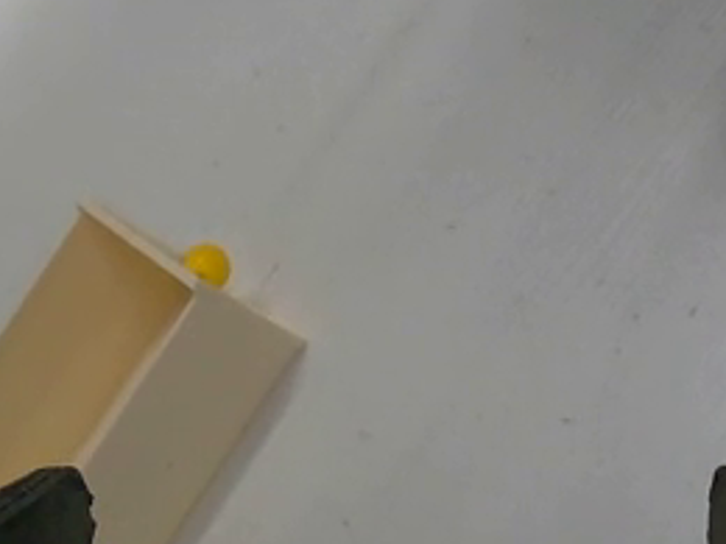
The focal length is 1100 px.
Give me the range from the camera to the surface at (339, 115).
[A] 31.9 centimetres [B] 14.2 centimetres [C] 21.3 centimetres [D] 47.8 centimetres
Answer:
D
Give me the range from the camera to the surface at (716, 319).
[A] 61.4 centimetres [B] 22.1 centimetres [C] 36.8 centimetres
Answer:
C
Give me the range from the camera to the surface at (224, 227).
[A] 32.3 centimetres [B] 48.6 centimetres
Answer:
B
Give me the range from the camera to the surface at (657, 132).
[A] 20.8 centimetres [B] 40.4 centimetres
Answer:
B
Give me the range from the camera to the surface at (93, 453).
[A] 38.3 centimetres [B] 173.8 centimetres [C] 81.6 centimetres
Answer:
A
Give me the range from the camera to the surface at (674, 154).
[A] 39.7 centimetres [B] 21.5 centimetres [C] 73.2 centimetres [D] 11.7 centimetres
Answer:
A
